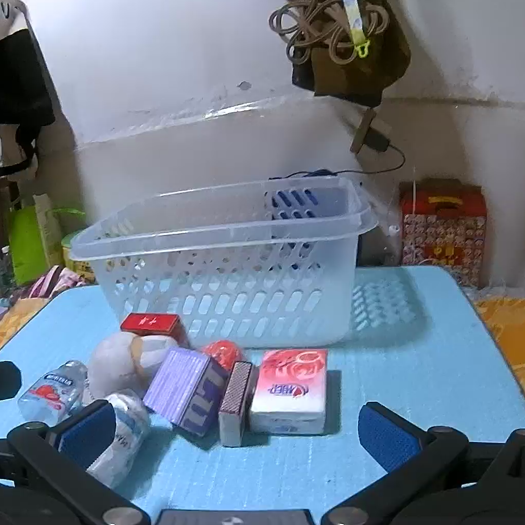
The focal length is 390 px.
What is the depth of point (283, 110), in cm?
95.7
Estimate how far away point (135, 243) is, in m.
0.31
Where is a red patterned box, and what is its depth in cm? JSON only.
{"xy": [444, 227], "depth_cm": 95.0}
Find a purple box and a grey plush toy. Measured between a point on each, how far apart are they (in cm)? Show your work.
Purple box: at (186, 389), depth: about 25.8 cm
Grey plush toy: at (119, 366), depth: about 29.1 cm
Gap across the image: about 5.9 cm
Depth gap = 29.1 - 25.8 = 3.3 cm
Total distance = sqrt(gap across the image^2 + depth gap^2) = sqrt(5.9^2 + 3.3^2) = 6.8 cm
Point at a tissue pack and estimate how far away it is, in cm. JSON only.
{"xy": [292, 389], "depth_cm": 26.7}
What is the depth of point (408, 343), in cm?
33.4
